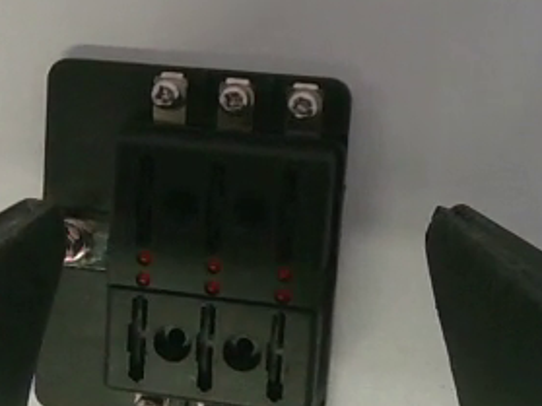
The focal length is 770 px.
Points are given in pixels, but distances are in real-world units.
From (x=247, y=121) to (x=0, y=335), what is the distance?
2.93 inches

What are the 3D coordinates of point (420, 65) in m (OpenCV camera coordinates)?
(0.033, -0.030, 0.166)

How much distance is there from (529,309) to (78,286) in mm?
112

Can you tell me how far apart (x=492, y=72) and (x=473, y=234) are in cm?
5.3

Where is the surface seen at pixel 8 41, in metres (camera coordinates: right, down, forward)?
(-0.063, -0.039, 0.179)

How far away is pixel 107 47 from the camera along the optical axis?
0.176m

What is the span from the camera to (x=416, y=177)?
0.561 feet

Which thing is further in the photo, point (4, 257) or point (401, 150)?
point (401, 150)

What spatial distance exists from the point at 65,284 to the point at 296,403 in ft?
0.196

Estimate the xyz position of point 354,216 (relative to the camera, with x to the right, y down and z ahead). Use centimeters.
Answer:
(1.9, 0.3, 17.5)

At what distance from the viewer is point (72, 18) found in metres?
0.176

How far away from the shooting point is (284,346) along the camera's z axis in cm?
17.1

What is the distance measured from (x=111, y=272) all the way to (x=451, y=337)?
0.077m

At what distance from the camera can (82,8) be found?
17.5 centimetres

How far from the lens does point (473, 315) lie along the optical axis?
125mm

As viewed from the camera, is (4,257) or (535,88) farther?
(535,88)

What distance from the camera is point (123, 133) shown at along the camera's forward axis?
0.557 feet

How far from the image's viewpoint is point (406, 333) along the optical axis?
7.00 inches

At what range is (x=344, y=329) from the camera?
7.08 inches

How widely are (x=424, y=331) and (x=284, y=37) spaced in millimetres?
74
